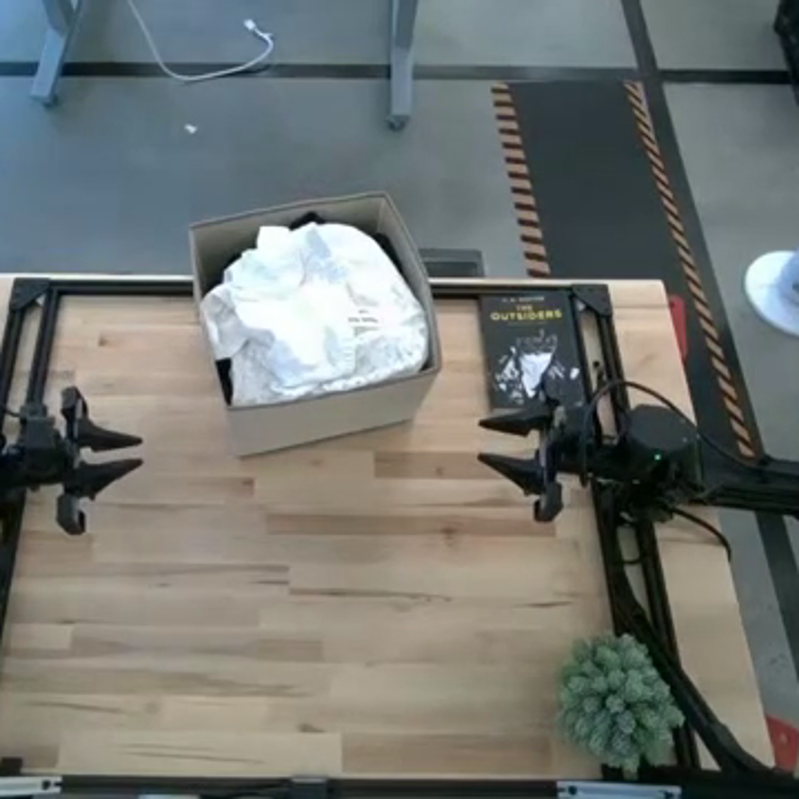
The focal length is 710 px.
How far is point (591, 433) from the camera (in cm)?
80.9
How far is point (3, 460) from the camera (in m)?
0.849
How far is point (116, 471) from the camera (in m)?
0.865
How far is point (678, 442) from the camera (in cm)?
78.7
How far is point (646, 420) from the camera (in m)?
0.797
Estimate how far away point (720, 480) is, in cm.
84.9
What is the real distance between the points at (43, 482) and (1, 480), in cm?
4.9
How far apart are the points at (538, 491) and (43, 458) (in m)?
0.594
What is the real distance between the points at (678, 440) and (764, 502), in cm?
23.1
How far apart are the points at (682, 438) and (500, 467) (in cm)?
20.4
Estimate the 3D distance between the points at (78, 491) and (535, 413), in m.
0.570
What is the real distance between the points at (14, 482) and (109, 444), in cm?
12.1
